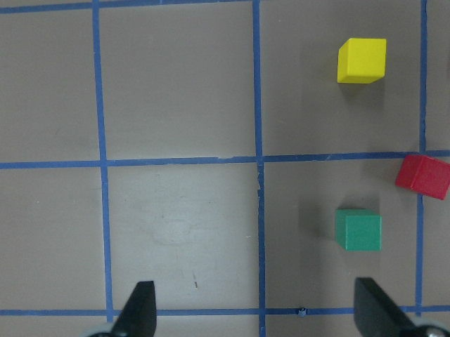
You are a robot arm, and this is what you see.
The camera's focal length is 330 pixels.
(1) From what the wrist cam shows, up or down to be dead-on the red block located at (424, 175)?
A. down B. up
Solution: B.
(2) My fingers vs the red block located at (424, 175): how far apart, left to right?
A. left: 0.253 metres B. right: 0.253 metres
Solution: B.
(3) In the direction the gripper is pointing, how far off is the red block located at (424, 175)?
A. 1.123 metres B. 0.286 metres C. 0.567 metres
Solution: B.
